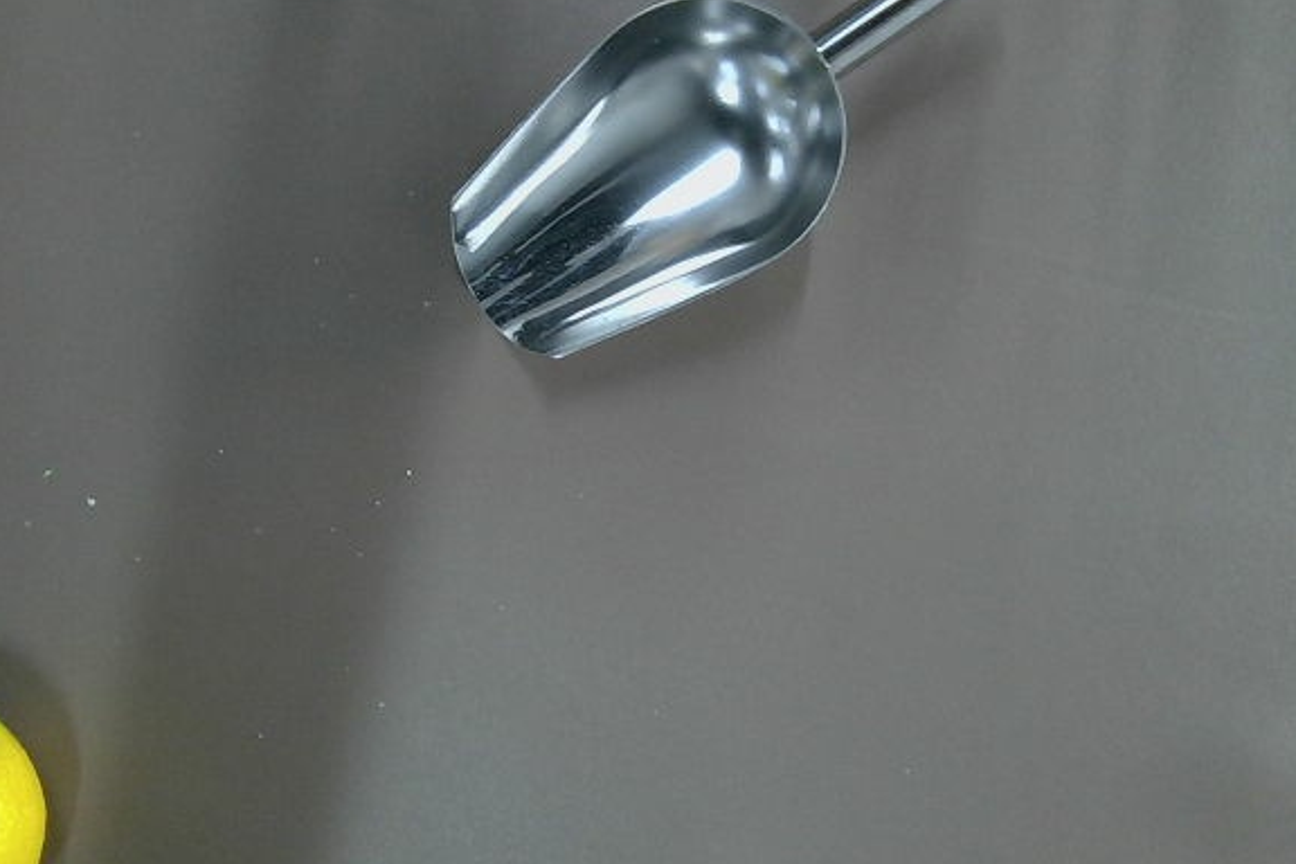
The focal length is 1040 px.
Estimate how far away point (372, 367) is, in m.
0.392
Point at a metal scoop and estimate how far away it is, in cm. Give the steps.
Location: (678, 160)
Edge pixels: (671, 3), (838, 170)
Size in the image = √((838 - 671)² + (170 - 3)²) = 236 px
Actual size ≈ 8.2 cm
Depth = focal length · actual size / size in the image = 1040 · 8.2 / 236 = 36.1 cm
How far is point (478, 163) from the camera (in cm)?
39.6
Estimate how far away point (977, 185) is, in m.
0.402
